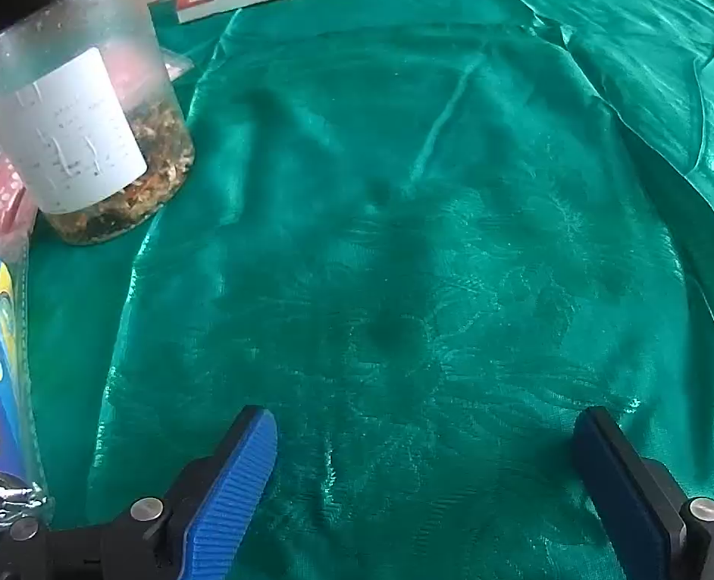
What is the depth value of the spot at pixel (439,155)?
19.1 cm
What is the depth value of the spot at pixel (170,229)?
18.3 cm
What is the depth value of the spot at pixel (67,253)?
18.6 cm
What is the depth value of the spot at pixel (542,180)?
17.5 cm
